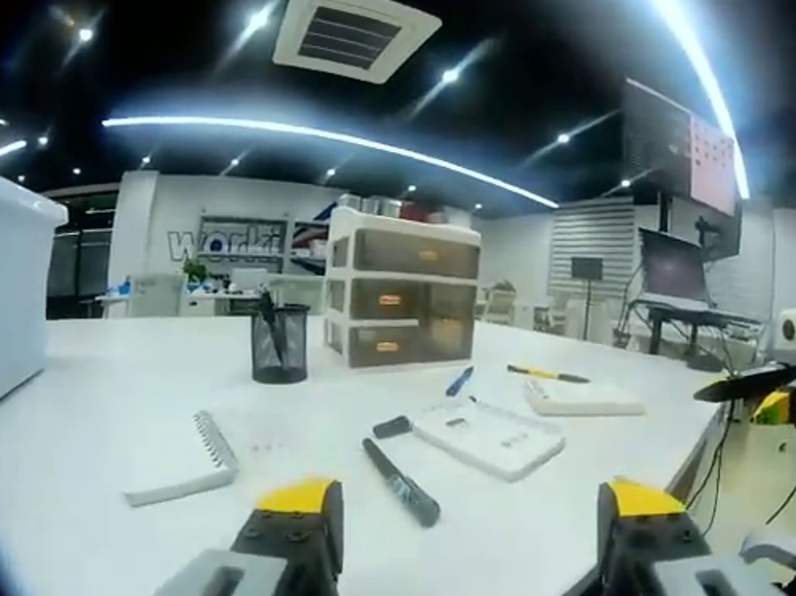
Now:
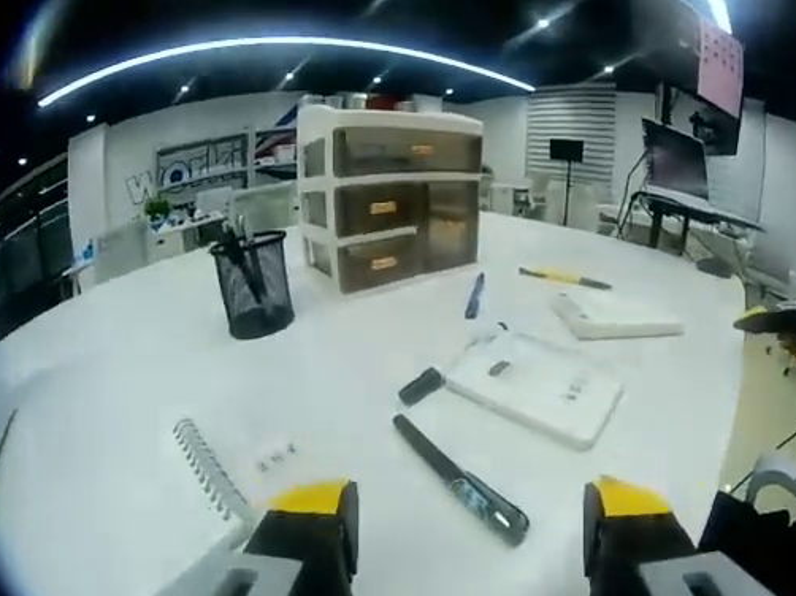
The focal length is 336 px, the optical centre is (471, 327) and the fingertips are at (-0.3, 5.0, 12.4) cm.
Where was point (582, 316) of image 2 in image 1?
[544, 397]
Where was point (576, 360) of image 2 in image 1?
[526, 424]
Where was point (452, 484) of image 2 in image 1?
[390, 480]
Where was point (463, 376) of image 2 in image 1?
[425, 423]
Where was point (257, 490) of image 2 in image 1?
[248, 458]
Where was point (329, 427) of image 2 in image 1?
[315, 440]
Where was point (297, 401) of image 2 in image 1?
[295, 424]
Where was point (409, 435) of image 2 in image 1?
[372, 451]
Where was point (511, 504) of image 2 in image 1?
[431, 498]
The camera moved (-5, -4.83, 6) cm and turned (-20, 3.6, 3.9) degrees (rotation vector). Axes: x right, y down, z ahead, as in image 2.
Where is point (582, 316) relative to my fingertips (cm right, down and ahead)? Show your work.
Match in image 1: (544, 397)
Lens distortion: small
Without the rotation = (544, 397) rotated by (20, -3.6, -3.9) degrees = (522, 274)
Shift in x = 522 - 582 = -60 px
Pixels from centre = 522 - 471 = 51 px
Depth = (focal length * move right - pixels from centre * move ahead) / shift = (336 * (-5) - 51 * 6) / (-60) = (-1680 - 306) / (-60) = -1986 / (-60) = 33.1 cm
Right of the camera ≈ 11.4 cm
Down from the camera ≈ -1.1 cm
Offset = (right, down, depth) - fingertips = (11.4, -1.1, 33.1) - (-0.3, 5.0, 12.4) = (11.7, -6.1, 20.7) cm
Between the fingers? no
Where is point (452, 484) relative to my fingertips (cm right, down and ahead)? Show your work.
Match in image 1: (390, 480)
Lens distortion: large, but it has little effect on this depth
Without the rotation = (390, 480) rotated by (20, -3.6, -3.9) degrees = (382, 360)
Shift in y = 360 - 484 = -124 px
Pixels from centre = 360 - 327 = 33 px
Depth = (focal length * move down - pixels from centre * move ahead) / shift = (336 * (-4.83) - 33 * 6) / (-124) = (-1622.88 - 198) / (-124) = -1820.88 / (-124) = 14.7 cm
Right of the camera ≈ -0.9 cm
Down from the camera ≈ 7.5 cm
Offset = (right, down, depth) - fingertips = (-0.9, 7.5, 14.7) - (-0.3, 5.0, 12.4) = (-0.6, 2.5, 2.3) cm
Between the fingers? no
